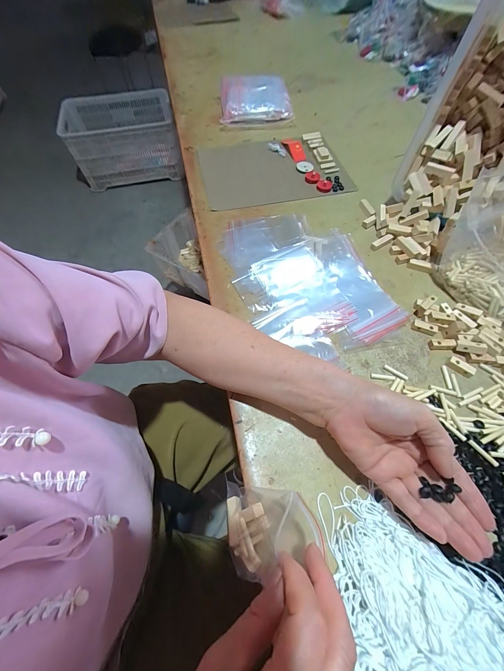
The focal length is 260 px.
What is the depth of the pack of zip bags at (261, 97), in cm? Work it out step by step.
Endpoints: (220, 99), (290, 99)
Real span ≈ 18.9 cm
Apparent span = 290 - 220 = 70 px
Distance = focal length × real span / apparent span = 260 × 18.9 / 70 = 70.2 cm
